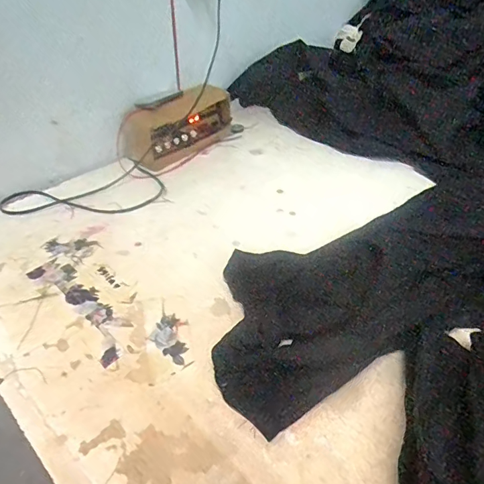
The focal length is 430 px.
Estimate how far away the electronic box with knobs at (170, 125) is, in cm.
70.8
